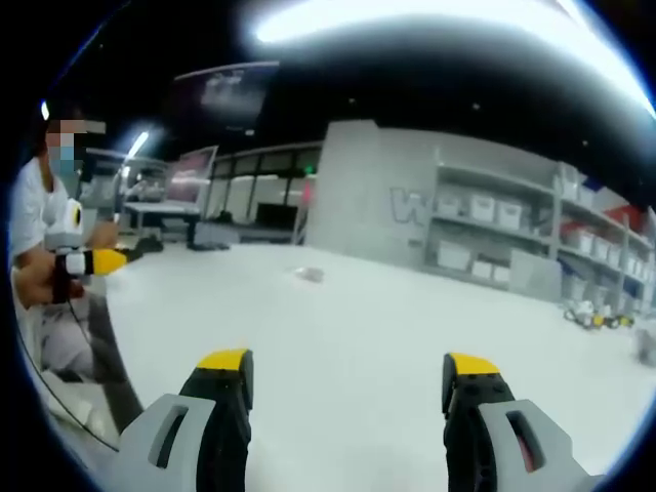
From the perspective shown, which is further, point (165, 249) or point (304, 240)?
point (304, 240)

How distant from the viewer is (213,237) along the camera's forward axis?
2309 mm

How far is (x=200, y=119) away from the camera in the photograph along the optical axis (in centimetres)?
60.7

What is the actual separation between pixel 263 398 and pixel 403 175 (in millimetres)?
3523

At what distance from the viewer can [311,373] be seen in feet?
0.611

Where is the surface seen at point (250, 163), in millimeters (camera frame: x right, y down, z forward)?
(-2095, -2119, 4429)

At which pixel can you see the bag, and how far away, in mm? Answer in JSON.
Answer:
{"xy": [309, 274], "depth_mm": 573}

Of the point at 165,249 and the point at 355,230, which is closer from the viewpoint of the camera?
the point at 165,249

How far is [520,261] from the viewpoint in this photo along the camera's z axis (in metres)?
1.066

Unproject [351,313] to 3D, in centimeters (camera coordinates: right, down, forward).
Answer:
(2.0, 10.7, 38.2)

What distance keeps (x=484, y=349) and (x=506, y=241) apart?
3.160m

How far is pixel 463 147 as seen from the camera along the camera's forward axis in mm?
2812

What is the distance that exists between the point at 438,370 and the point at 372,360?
0.276 feet

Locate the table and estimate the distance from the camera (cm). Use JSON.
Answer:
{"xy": [410, 328], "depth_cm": 34.7}

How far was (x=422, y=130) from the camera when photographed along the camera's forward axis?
3040 mm

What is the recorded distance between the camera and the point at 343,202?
349.9 cm

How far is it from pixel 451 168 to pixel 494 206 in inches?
29.32

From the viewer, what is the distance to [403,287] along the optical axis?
0.693m

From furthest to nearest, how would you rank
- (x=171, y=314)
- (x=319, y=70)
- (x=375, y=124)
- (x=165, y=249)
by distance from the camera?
(x=375, y=124), (x=319, y=70), (x=165, y=249), (x=171, y=314)
